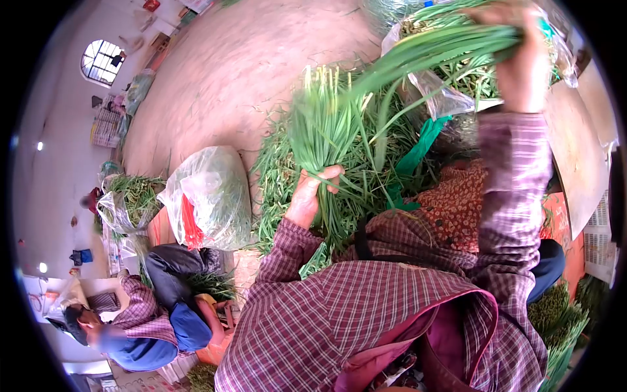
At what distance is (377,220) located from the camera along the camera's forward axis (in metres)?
0.429

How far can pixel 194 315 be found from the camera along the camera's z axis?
0.671 m

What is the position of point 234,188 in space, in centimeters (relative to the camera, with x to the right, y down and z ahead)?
(-35.4, -3.4, 78.8)

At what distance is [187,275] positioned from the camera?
921 mm

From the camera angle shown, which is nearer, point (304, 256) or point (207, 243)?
point (304, 256)

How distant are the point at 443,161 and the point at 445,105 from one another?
1.216ft

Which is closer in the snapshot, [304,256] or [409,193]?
[304,256]

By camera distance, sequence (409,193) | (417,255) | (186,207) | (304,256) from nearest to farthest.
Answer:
(417,255)
(304,256)
(409,193)
(186,207)

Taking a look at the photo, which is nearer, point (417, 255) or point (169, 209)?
point (417, 255)

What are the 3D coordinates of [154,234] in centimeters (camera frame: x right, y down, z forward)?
(-109.5, 24.9, 98.7)

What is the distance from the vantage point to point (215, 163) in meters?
0.787

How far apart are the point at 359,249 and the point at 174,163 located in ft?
5.894

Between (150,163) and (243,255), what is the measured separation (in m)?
1.932

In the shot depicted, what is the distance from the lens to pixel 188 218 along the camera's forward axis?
0.716m

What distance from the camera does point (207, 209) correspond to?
0.664 meters

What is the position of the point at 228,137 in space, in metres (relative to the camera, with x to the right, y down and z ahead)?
(-0.587, -0.390, 1.180)

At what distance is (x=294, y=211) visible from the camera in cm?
37.8

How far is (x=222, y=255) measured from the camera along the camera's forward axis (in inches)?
41.63

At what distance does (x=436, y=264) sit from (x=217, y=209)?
0.721m

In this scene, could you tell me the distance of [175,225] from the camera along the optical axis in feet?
2.499

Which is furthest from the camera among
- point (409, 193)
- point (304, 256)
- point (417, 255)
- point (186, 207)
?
point (186, 207)

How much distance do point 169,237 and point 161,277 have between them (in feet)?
1.088

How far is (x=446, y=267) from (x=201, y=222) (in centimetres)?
79.5
